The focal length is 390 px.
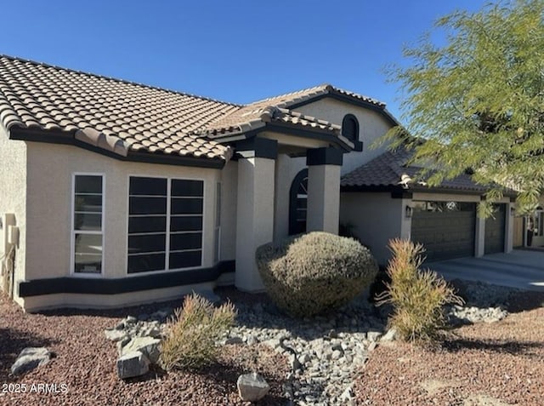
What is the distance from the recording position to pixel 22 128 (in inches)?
328

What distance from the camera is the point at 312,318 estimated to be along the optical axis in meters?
9.35

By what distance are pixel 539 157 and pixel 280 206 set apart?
8256 millimetres

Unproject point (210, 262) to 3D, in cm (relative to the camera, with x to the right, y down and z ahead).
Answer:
(-179, 172, 1125)

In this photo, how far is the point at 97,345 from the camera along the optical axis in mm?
6852

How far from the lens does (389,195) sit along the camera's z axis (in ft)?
53.3

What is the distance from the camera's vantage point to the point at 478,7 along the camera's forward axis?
10.1 m

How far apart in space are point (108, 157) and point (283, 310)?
564 cm

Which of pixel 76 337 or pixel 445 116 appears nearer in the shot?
pixel 76 337

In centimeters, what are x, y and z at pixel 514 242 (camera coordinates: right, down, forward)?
(1537, 248, 2458)

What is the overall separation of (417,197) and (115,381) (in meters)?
14.5

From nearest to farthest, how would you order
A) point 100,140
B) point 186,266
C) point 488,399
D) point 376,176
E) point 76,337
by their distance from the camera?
point 488,399 → point 76,337 → point 100,140 → point 186,266 → point 376,176

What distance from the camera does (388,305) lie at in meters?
11.2

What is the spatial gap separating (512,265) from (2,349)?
19537mm

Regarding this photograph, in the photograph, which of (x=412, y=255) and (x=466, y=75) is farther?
(x=466, y=75)

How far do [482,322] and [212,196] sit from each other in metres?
7.83

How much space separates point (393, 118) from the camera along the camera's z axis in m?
19.4

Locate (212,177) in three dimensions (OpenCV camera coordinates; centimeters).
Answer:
(-171, -73, 1108)

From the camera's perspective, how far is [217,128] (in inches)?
462

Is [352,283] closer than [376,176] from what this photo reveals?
Yes

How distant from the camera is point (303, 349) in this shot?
7.68 m

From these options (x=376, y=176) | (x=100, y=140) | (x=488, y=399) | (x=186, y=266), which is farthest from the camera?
(x=376, y=176)

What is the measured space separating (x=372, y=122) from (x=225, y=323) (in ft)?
49.9
